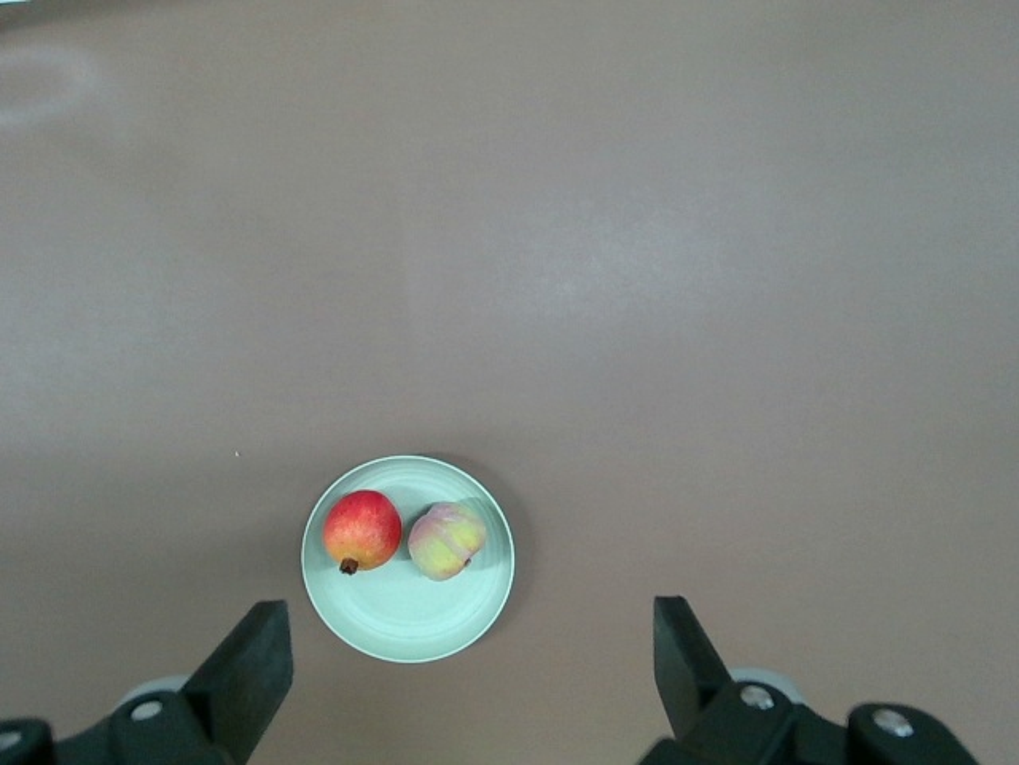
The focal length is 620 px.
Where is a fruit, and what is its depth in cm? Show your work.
Location: (362, 529)
Endpoints: (326, 549), (397, 513)
Size in the image = sqrt((397 - 326)**2 + (549 - 513)**2) = 80 px
Real size ~ 7.6 cm
Distance from the camera = focal length * real size / size in the image = 620 * 7.6 / 80 = 58.9 cm
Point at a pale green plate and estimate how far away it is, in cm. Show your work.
Location: (398, 614)
Endpoints: (301, 559), (513, 559)
Size in the image = 513 - 301 = 212 px
Real size ~ 22.4 cm
Distance from the camera = focal length * real size / size in the image = 620 * 22.4 / 212 = 65.5 cm
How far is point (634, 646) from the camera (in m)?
0.681
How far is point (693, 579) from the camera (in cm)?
67.5
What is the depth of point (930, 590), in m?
0.677
